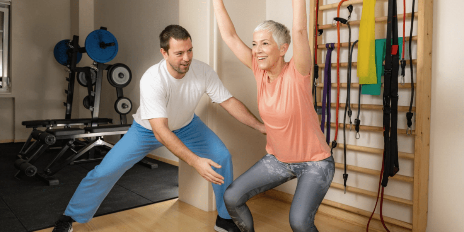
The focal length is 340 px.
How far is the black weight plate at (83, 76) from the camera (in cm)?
518.4
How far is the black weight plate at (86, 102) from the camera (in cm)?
530.5
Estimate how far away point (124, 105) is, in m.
4.477
